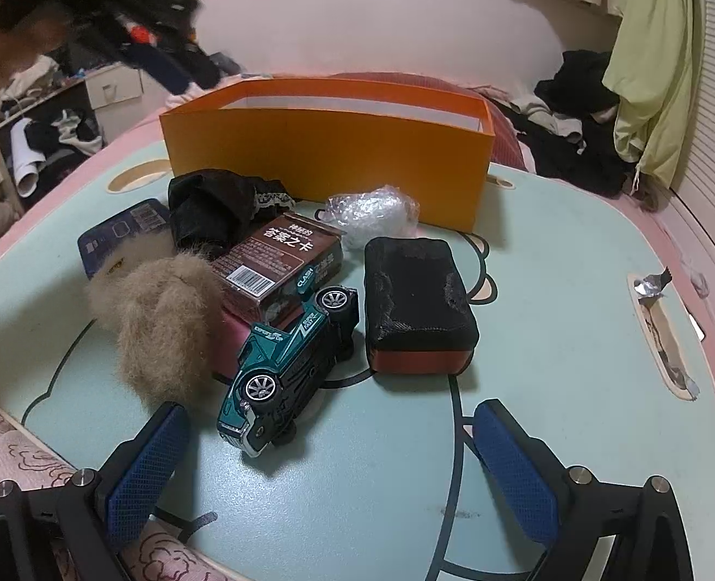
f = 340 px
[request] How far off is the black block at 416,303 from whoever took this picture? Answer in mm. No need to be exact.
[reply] 115 mm
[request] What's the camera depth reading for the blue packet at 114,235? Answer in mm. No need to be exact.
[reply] 158 mm
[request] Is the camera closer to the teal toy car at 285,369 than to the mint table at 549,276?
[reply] Yes
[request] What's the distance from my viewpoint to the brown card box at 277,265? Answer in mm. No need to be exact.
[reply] 139 mm
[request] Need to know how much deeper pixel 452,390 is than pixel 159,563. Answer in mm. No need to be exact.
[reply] 64 mm
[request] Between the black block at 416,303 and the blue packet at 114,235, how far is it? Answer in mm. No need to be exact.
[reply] 172 mm
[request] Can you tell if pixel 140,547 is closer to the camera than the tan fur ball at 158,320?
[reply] Yes
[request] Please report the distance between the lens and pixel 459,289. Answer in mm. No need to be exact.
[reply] 122 mm
